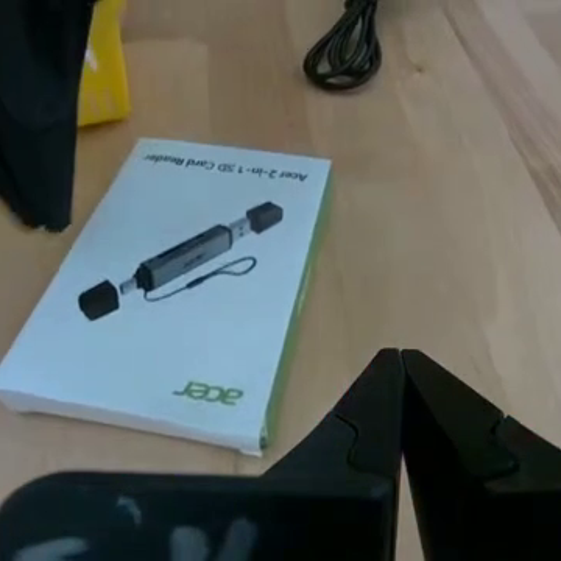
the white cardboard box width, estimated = 8.6 centimetres
